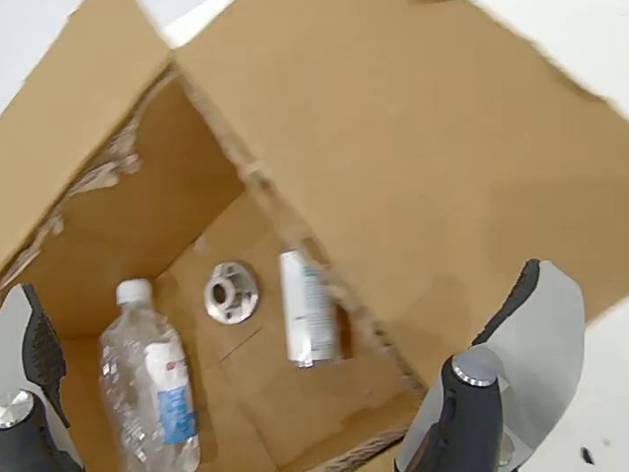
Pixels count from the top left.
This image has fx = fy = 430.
What does the round metal flange seen at (229, 292) measure across, in centimeters? Return JSON.
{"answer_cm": 4.9}
Could you figure out which of the cardboard box seen at (356, 116) and the round metal flange seen at (229, 292) is farther away? Return JSON.
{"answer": "round metal flange"}
